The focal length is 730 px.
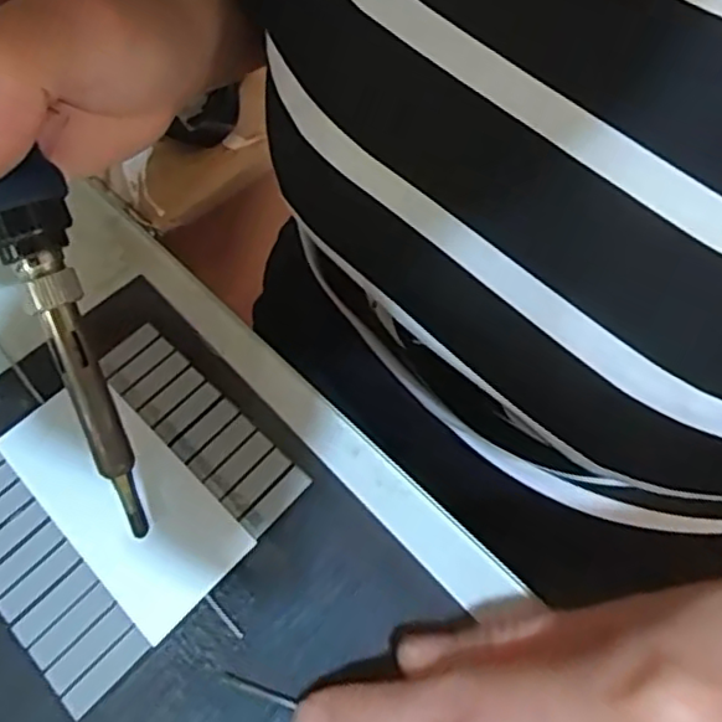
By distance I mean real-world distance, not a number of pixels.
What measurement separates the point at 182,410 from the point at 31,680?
77 millimetres

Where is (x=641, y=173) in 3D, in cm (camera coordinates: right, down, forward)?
(7.3, -4.9, 18.1)

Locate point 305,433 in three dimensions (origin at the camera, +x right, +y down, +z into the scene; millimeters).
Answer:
(-16, 20, 230)

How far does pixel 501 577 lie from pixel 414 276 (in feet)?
0.720

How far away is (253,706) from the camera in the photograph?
198mm

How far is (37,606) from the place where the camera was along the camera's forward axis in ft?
0.687

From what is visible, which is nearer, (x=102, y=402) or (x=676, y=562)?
(x=102, y=402)

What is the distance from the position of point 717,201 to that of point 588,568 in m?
0.266

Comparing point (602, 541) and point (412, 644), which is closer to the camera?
point (412, 644)

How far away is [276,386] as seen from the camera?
0.777 ft

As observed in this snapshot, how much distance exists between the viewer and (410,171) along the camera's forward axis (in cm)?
22.3

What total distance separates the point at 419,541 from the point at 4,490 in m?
0.121

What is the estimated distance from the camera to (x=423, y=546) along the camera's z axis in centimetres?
21.6

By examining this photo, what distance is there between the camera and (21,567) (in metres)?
0.214

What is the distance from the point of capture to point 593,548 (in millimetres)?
397

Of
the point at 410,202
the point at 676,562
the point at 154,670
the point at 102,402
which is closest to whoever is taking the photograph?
the point at 102,402

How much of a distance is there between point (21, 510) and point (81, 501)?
1.7cm

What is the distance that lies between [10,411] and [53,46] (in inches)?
4.90

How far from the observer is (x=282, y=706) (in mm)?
196

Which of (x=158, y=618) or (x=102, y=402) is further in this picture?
(x=158, y=618)

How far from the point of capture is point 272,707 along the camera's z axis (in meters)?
0.197

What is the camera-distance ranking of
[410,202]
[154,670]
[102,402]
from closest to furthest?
[102,402], [154,670], [410,202]

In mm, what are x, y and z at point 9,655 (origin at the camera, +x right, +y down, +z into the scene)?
(-90, 73, 206)
